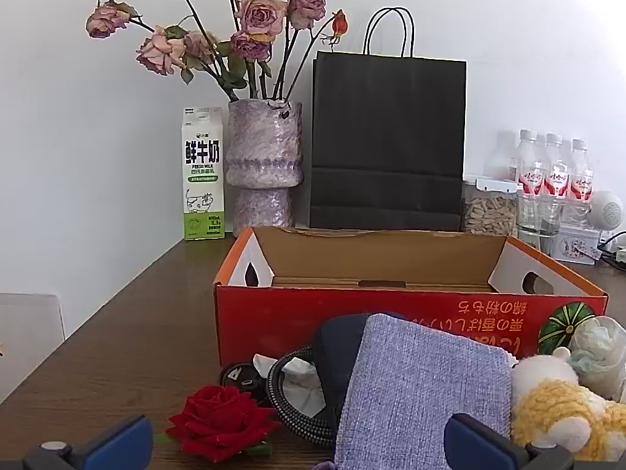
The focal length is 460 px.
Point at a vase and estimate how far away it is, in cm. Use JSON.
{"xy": [263, 158], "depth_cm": 71.9}
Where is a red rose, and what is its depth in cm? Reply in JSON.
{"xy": [219, 421], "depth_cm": 24.8}
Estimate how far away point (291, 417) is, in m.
0.278
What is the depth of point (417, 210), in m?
0.739
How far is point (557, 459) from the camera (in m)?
0.084
